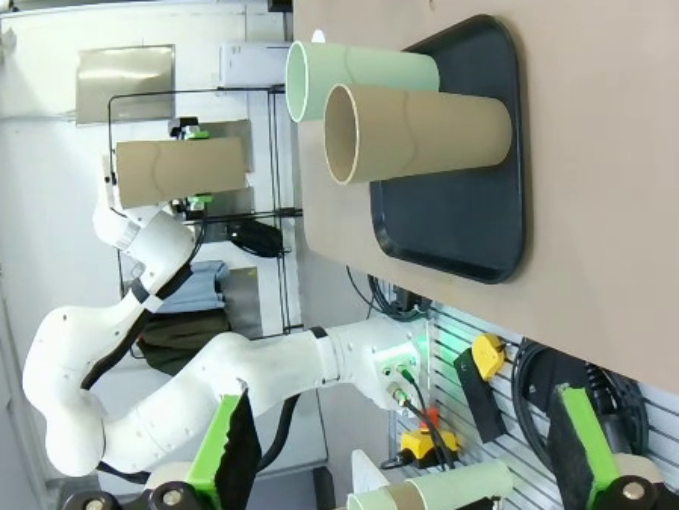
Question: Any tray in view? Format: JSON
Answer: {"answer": true}

